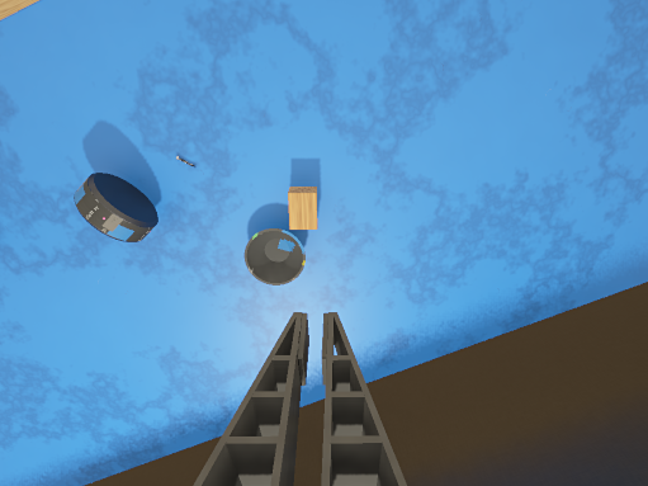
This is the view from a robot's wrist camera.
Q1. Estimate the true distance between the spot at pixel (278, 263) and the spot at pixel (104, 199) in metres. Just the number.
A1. 0.217

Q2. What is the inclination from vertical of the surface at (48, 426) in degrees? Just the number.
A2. 90

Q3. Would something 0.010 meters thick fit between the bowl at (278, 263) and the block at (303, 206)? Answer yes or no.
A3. No

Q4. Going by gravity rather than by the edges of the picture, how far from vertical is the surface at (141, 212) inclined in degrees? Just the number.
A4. 0

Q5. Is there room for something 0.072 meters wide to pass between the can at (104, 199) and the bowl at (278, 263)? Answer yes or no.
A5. Yes

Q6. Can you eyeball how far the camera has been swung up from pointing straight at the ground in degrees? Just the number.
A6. 18

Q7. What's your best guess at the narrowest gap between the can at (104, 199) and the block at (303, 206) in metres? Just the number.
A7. 0.162

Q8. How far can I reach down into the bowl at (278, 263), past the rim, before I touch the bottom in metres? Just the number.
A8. 0.029

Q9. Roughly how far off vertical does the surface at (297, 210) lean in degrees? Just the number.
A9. 90

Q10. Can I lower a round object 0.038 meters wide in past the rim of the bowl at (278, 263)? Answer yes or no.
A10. Yes

